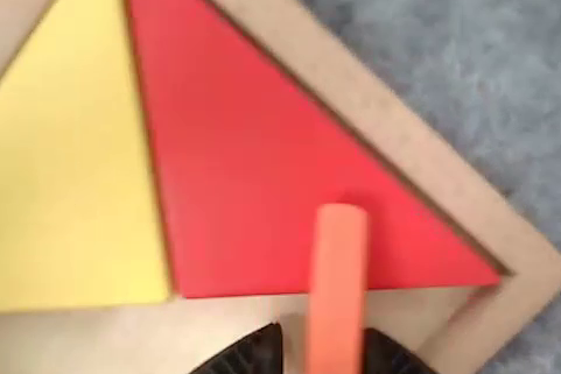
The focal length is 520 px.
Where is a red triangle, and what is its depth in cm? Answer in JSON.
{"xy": [251, 155], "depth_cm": 10.0}
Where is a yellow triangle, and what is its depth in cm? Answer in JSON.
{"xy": [51, 218], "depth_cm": 10.3}
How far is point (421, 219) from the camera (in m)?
0.105
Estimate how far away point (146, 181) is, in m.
0.101
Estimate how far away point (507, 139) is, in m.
0.111
